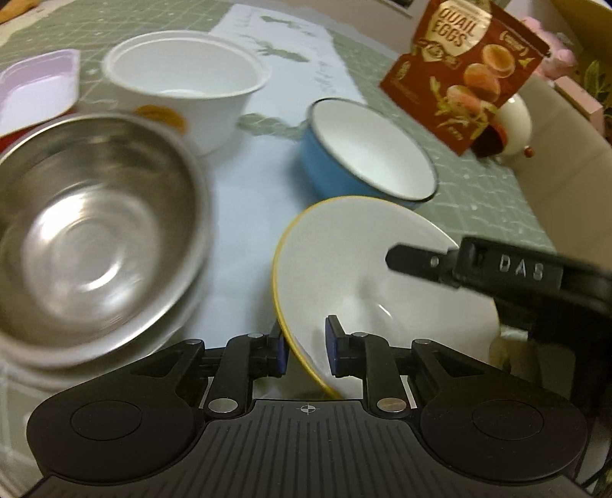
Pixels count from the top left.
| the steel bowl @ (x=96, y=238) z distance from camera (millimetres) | 158 |
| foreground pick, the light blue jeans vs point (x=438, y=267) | Light blue jeans not visible. |
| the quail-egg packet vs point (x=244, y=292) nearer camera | point (x=244, y=292) |
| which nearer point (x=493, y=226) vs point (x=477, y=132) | point (x=493, y=226) |
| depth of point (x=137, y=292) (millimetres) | 155 |
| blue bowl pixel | (x=367, y=157) |
